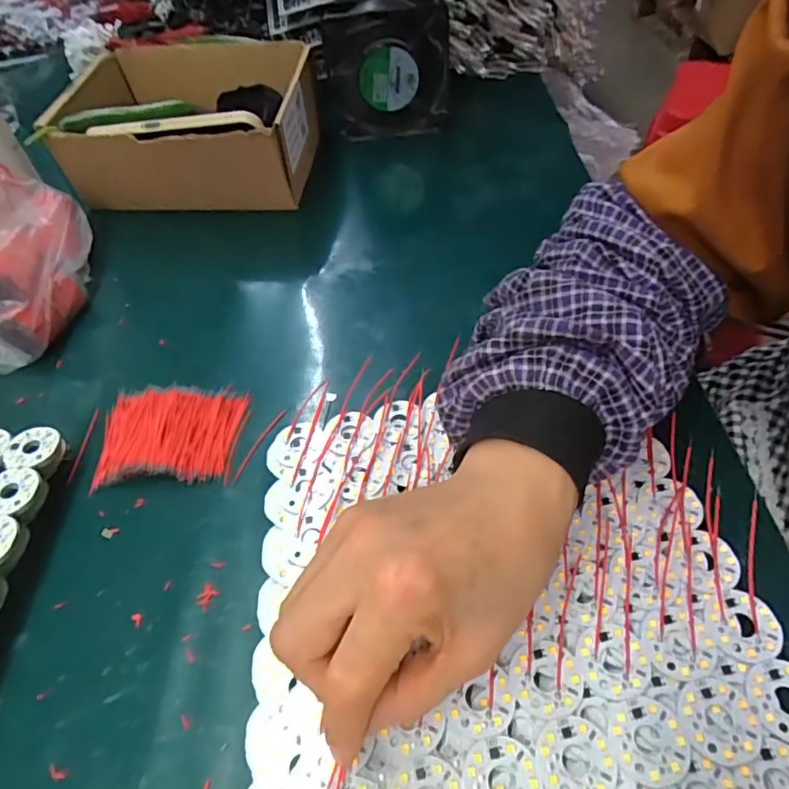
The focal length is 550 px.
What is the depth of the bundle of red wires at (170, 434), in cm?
36.6
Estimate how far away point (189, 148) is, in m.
0.51
